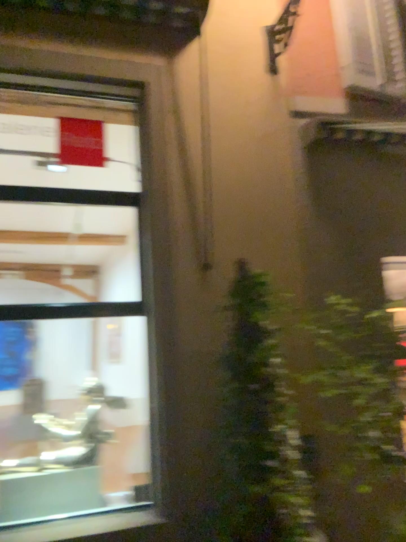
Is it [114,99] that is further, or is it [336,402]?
[114,99]

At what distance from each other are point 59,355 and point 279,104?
264 cm

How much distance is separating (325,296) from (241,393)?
1209 millimetres

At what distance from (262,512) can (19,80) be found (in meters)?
3.34

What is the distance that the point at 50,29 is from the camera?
3346mm

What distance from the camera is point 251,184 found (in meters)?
3.59

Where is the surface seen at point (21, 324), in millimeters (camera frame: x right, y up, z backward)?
(-1222, -397, -3072)

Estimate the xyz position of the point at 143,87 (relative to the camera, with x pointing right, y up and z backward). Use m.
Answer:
(-0.45, 1.39, -3.54)

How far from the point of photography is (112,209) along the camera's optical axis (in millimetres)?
3305

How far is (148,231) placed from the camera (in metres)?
3.34

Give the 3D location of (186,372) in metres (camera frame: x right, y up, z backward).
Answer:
(-0.11, -0.75, -3.16)

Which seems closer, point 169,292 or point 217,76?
point 169,292

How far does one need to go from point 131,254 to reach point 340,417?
190cm

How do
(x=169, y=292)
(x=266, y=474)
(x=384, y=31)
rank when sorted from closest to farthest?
(x=266, y=474) → (x=169, y=292) → (x=384, y=31)

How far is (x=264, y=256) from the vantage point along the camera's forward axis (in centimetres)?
345

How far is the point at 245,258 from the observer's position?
341 centimetres

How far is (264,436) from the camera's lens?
281cm

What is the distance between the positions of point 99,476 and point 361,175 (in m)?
3.10

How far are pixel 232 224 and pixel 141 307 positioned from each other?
0.93m

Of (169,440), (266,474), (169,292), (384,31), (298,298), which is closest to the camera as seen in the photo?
(266,474)

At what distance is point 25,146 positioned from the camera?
11.7 ft

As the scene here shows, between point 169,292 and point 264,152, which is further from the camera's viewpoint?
point 264,152

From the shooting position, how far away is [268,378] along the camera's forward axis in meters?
2.87
